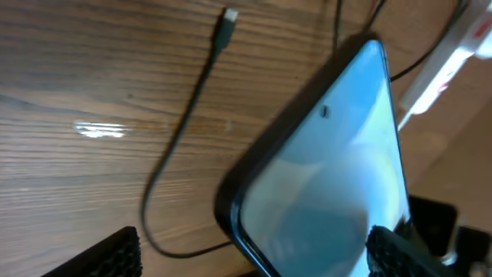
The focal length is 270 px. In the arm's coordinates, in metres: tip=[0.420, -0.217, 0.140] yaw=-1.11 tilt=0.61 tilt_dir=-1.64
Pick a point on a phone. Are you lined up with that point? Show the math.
Phone: at (313, 185)
Going straight down, the gripper lands at: (139, 72)
Error right in the picture ≈ 0.018 m
Error up in the picture ≈ 0.030 m, ignoring height (the point only appears below the landing spot because of the viewpoint)
Picture right, in the arm's axes = (cos(yaw), sin(yaw)) = (cos(-1.11), sin(-1.11)) = (0.445, -0.896)
Picture up, in the arm's axes = (-sin(yaw), cos(yaw)) = (0.896, 0.445)
Move = error right * picture right + error up * picture up = 0.018 * (0.445, -0.896) + 0.030 * (0.896, 0.445) = (0.035, -0.003) m
Goal = tip + move = (0.420, -0.217) + (0.035, -0.003) = (0.455, -0.220) m
Length of the move = sqrt(0.035^2 + (-0.003)^2) = 0.035 m
Lined up (within 0.02 m)? 0.035 >= 0.02, so no
